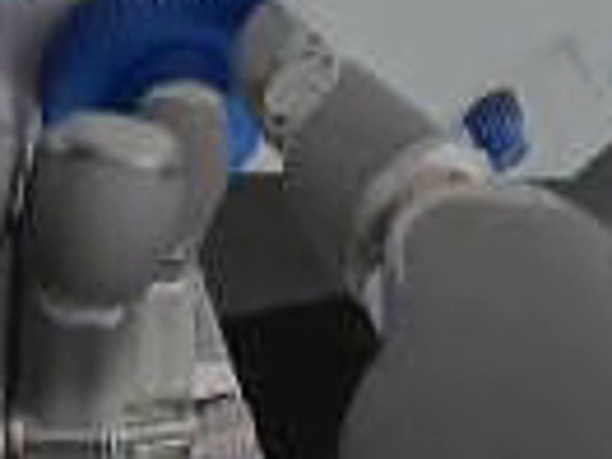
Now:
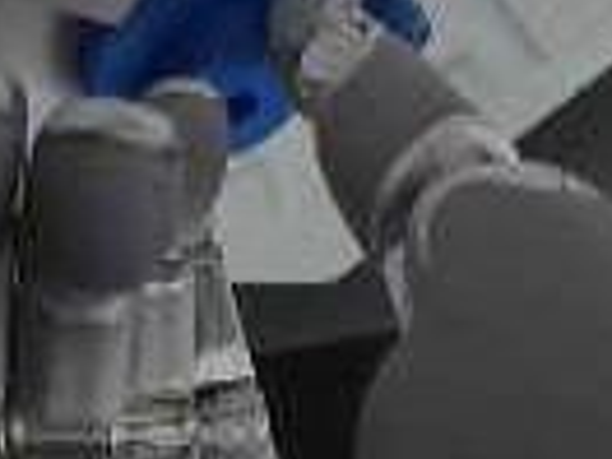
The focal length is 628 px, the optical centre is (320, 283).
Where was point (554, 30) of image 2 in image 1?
out of view
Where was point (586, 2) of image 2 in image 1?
out of view
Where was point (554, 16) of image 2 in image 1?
out of view
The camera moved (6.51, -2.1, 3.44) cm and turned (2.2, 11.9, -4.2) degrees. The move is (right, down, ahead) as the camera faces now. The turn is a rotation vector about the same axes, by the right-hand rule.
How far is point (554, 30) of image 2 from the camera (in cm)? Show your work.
Match in image 1: out of view, so can't triangulate
Depth by eye ~ 19.7 cm
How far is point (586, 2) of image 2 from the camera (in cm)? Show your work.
Match in image 1: out of view, so can't triangulate
Depth by eye ~ 19.0 cm
